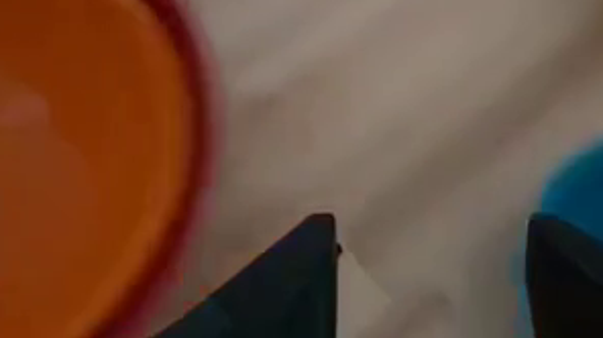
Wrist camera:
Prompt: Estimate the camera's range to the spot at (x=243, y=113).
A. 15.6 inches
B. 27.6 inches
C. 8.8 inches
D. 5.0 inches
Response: A. 15.6 inches

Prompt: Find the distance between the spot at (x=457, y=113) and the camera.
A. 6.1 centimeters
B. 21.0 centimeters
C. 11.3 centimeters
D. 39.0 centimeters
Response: D. 39.0 centimeters

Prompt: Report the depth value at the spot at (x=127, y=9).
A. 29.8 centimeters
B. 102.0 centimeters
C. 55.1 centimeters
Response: A. 29.8 centimeters

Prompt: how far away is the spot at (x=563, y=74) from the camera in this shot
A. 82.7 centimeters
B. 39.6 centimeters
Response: B. 39.6 centimeters

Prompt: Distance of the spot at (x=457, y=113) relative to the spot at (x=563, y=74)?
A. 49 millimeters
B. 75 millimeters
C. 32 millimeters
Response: B. 75 millimeters

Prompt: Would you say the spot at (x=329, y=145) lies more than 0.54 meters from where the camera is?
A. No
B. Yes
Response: A. No

